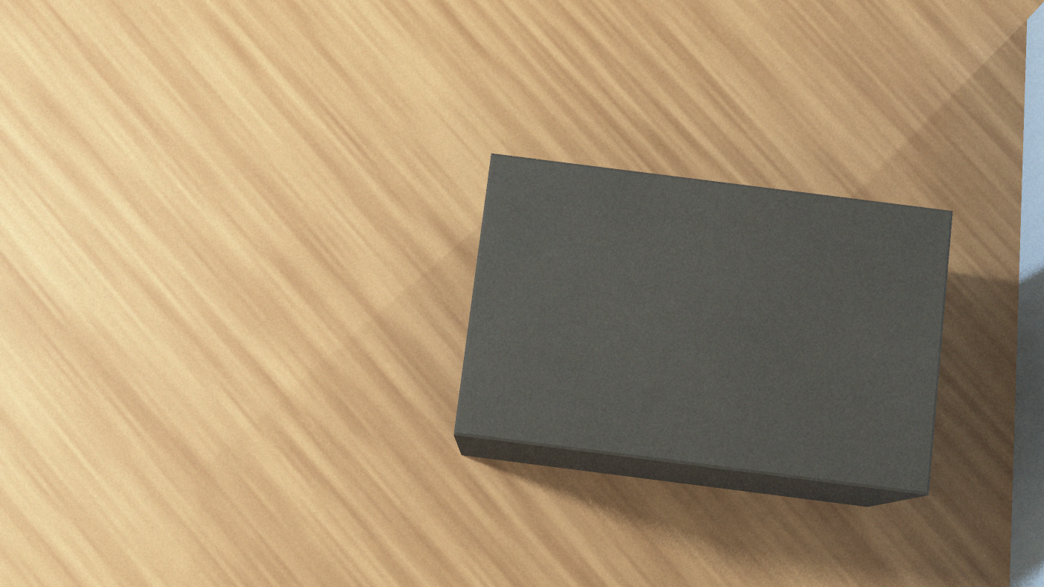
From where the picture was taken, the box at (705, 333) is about 484 millimetres away.
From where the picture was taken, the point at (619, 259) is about 488 millimetres away.
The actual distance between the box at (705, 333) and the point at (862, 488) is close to 64 millimetres.
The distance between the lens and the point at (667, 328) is 485 millimetres.
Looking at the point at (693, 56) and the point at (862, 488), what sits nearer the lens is the point at (862, 488).
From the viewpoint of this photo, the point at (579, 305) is 485 millimetres away.
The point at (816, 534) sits 558 millimetres from the camera.
